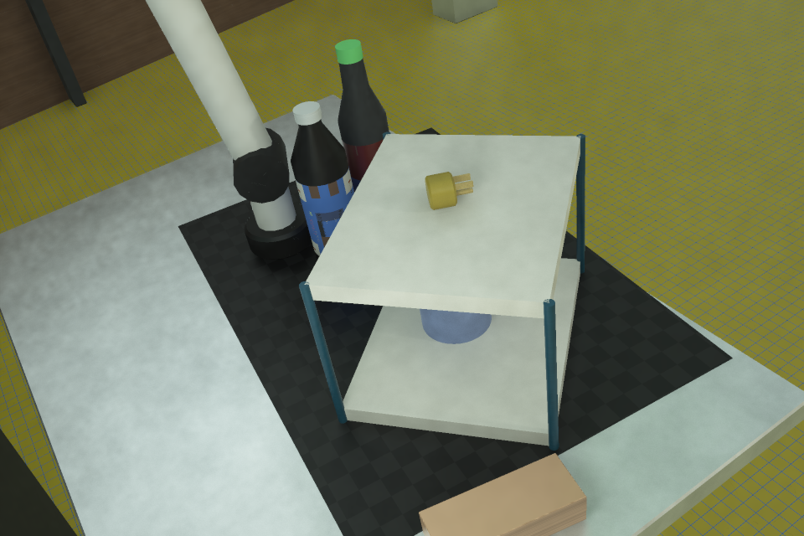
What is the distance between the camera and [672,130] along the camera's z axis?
7.804 ft

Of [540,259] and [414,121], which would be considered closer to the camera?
[540,259]

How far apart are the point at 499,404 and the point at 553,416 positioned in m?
0.069

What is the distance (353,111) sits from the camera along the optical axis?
92.3cm

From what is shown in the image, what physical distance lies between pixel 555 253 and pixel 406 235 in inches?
5.21

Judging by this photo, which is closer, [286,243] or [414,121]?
[286,243]

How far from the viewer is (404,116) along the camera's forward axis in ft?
8.834

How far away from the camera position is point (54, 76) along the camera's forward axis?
10.350ft

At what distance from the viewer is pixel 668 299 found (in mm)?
1812

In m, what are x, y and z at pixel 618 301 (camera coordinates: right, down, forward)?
(0.232, 0.036, 0.835)

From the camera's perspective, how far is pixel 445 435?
2.393 ft

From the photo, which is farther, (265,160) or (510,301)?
(265,160)

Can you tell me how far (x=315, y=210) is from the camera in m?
0.899

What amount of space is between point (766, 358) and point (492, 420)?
3.764 feet

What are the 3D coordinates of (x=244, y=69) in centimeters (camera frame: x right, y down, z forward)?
(-64.7, -81.6, 320.6)

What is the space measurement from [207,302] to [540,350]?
408 mm

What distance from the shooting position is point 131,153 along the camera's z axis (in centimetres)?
276.9

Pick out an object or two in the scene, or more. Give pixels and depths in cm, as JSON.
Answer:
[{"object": "bottle", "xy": [320, 174], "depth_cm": 86.6}, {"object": "plug", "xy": [446, 188], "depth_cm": 69.2}]
